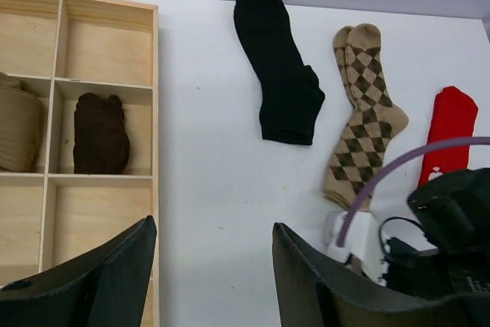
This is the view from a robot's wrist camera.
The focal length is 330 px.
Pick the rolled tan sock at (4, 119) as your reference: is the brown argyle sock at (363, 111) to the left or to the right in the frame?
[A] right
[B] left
[A] right
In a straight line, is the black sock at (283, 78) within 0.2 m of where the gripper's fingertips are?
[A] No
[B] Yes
[A] No
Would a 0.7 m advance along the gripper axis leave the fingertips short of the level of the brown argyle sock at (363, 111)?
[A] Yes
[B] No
[B] No
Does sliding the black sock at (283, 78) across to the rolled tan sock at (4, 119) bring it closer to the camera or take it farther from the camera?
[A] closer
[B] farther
[A] closer
